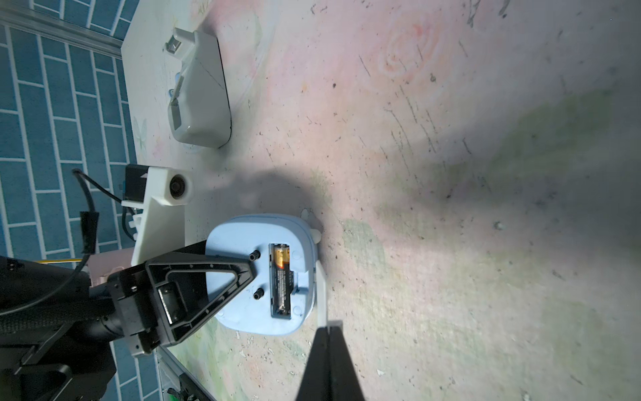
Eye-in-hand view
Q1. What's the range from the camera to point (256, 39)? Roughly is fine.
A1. In camera coordinates, point (256, 39) has a depth of 0.23 m.

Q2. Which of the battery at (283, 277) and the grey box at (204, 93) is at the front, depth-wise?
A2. Looking at the battery at (283, 277) and the grey box at (204, 93), what sits nearer the lens is the battery.

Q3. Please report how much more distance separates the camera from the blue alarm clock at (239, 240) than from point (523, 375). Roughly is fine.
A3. The depth of the blue alarm clock at (239, 240) exceeds that of point (523, 375) by 0.06 m.

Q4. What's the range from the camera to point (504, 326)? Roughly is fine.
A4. In camera coordinates, point (504, 326) has a depth of 0.13 m.

